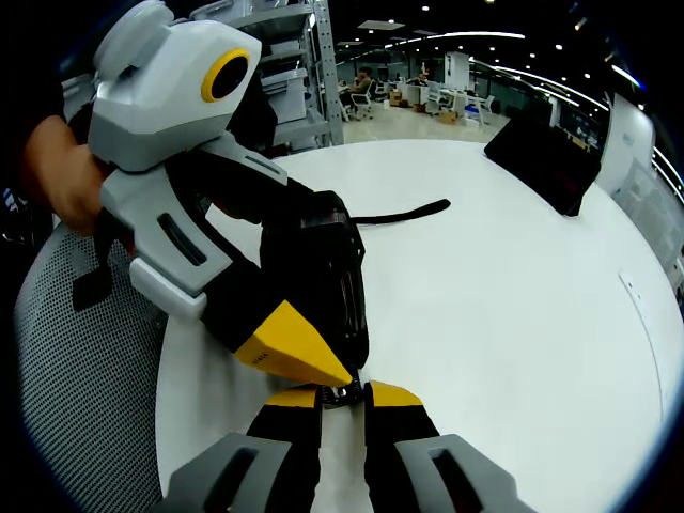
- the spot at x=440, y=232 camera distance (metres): 0.21
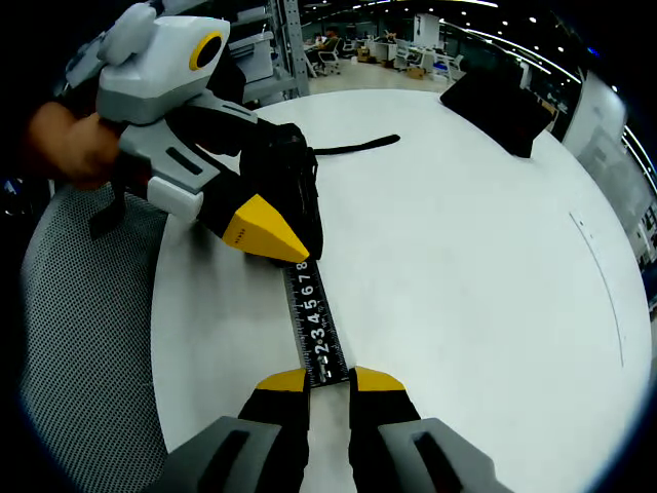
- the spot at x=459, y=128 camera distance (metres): 0.27
